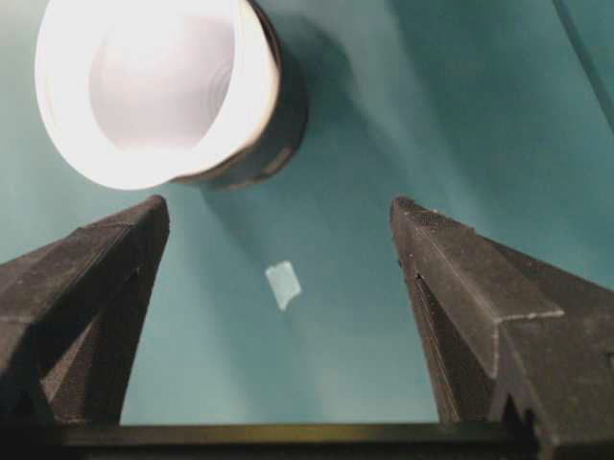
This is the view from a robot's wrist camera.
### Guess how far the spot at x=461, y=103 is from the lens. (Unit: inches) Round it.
It's roughly 10 inches from the lens.

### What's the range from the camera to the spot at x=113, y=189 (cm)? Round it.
Depth: 29 centimeters.

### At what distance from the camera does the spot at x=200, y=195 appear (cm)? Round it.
About 28 centimeters.

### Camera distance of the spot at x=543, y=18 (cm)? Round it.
That's 26 centimeters.

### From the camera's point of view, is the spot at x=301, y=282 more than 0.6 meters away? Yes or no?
no

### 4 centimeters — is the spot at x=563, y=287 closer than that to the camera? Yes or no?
no

